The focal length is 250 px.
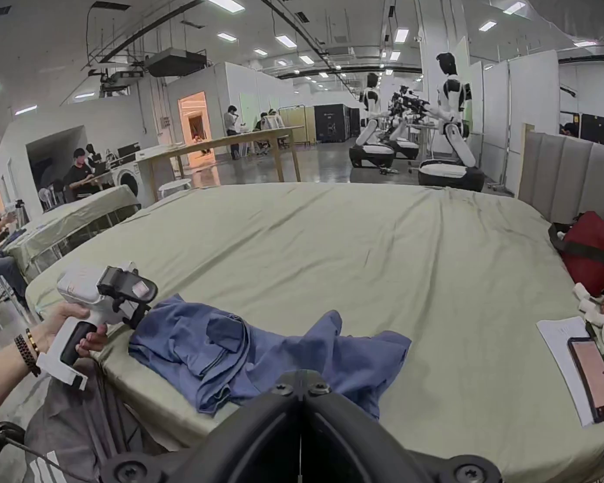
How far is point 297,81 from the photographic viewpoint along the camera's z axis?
684.1 cm

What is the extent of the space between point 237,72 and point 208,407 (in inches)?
321.42

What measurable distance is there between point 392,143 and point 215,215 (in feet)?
14.042

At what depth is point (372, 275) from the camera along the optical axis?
1.543 ft

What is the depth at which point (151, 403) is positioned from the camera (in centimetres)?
25.2

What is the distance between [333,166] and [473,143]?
258.3 cm

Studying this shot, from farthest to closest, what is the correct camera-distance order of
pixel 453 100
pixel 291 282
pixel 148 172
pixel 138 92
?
pixel 138 92 > pixel 148 172 > pixel 453 100 > pixel 291 282

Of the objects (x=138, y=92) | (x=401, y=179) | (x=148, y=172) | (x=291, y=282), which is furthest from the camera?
(x=138, y=92)

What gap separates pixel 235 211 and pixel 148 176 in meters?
2.212

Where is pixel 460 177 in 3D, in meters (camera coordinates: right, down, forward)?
(1.546, -0.671, 2.069)

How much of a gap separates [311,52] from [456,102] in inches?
258.95

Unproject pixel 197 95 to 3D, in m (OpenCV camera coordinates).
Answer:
(-3.150, -4.534, 6.317)

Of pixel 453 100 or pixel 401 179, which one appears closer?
pixel 453 100

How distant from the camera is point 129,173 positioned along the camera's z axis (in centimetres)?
243.4

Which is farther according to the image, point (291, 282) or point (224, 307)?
point (291, 282)

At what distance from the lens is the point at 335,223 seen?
716 mm

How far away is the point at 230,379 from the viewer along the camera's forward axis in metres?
0.267

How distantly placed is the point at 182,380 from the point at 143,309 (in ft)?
0.524

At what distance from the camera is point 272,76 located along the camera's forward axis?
22.147 ft

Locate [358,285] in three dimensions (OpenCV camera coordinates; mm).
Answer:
(105, 80, 446)

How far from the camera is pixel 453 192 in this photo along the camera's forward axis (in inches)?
37.86

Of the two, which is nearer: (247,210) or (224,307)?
(224,307)

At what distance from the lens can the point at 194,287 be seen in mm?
485
